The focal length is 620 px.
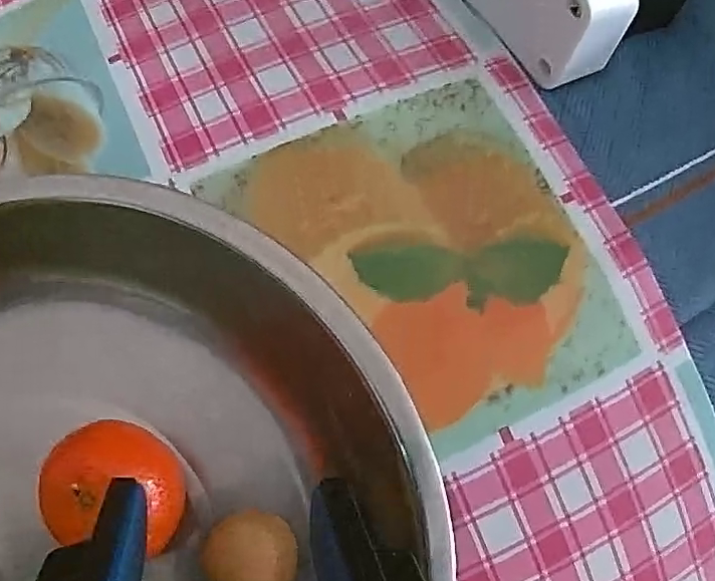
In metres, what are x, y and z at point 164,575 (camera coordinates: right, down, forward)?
(-0.054, 0.083, 0.159)

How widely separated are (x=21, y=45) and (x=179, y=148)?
0.094 meters

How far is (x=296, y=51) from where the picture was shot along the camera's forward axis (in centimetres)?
21.8

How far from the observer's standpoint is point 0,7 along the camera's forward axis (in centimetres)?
22.1

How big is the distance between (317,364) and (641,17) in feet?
0.641

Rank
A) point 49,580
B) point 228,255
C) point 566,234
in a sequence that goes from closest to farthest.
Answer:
point 49,580, point 228,255, point 566,234

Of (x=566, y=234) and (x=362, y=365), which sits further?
(x=566, y=234)

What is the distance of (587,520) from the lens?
6.68 inches

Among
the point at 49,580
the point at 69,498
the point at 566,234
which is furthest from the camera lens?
the point at 566,234

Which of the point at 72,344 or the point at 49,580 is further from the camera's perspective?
the point at 72,344

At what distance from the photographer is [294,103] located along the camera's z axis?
21.0cm

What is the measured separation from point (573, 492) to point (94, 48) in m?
0.233

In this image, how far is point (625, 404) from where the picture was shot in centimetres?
18.1

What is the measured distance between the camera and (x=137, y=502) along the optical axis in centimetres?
10.4

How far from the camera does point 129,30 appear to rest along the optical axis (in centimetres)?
21.8

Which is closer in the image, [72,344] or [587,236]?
[72,344]

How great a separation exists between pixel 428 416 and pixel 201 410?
0.067m

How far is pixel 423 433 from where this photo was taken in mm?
145

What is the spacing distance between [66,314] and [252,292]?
0.215ft

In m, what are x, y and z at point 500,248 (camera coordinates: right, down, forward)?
(0.047, -0.014, 0.196)

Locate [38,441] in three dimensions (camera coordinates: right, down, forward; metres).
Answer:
(-0.098, 0.047, 0.169)

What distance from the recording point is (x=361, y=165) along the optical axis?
7.99 inches

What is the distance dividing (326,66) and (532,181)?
0.274ft
